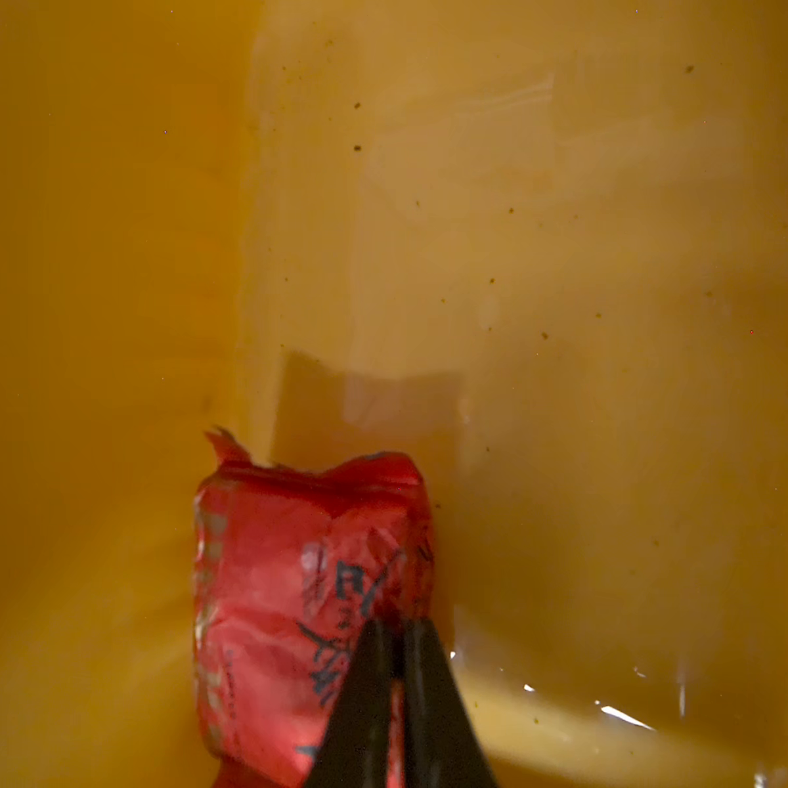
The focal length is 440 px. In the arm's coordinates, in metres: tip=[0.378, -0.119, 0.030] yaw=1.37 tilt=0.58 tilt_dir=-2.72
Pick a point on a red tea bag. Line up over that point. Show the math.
Red tea bag: pixel (312, 546)
Going straight down, the gripper lands at: (419, 605)
Gap right in the picture ≈ -0.016 m
Gap up in the picture ≈ 0.019 m
Picture right, in the arm's axes = (cos(yaw), sin(yaw)) = (cos(1.37), sin(1.37)) = (0.199, 0.980)
Picture up, in the arm's axes = (-sin(yaw), cos(yaw)) = (-0.980, 0.199)
Move = gap right × picture right + gap up × picture up = -0.016 × (0.199, 0.980) + 0.019 × (-0.980, 0.199) = (-0.022, -0.012) m
New position = tip + move = (0.378, -0.119) + (-0.022, -0.012) = (0.356, -0.131) m
Distance to move = √((-0.022)² + (-0.012)²) = 0.025 m
Lined up before the move (within 0.02 m)? 0.025 ≥ 0.02, so no
